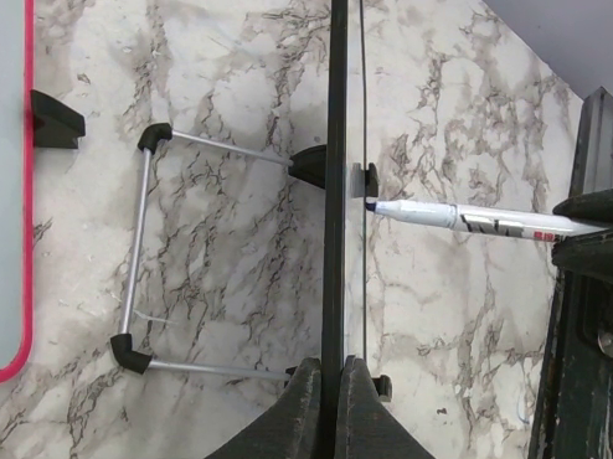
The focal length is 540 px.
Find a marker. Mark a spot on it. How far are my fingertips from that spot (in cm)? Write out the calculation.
Where the fingertips would meet: at (334, 371), depth ~ 14.9 cm
Marker: at (485, 221), depth ~ 19.7 cm
Ahead = object depth - fingertip depth = 19.7 - 14.9 = 4.8 cm
Right of the fingertips ~ 5.3 cm
Down from the fingertips ~ -4.9 cm
Total distance = sqrt(ahead**2 + right**2 + down**2) = sqrt(4.8**2 + 5.3**2 + (-4.9)**2) = 8.7 cm
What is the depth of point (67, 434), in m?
0.265
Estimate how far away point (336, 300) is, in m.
0.139
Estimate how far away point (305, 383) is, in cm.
11.9
